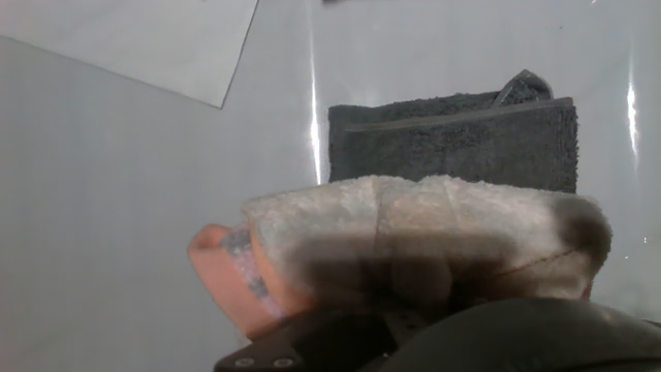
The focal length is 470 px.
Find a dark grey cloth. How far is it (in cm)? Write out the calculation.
Location: (494, 137)
Opposite edges: (329, 121), (576, 133)
Span in pixels = √((576 − 329)² + (133 − 121)²) = 247 px
Physical span ≈ 18.8 cm
Distance = focal length × physical span / span in pixels = 470 × 18.8 / 247 = 35.8 cm
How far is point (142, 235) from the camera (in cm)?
38.9
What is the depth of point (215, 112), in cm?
39.1
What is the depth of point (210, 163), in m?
0.391
